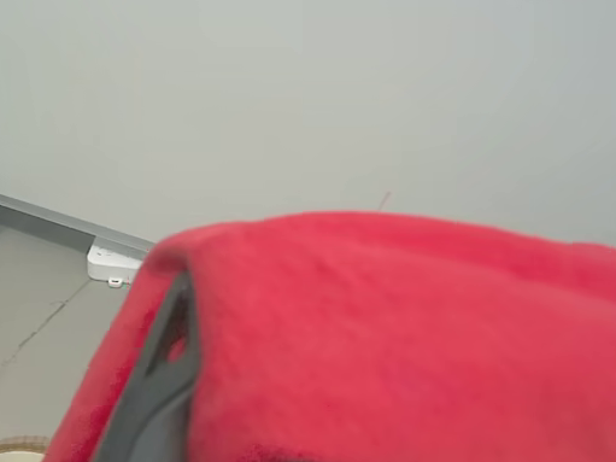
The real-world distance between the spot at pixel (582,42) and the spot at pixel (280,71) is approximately 26.7 cm.
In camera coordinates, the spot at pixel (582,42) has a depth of 52.3 cm.
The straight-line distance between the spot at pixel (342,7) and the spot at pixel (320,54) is 4.9 cm.
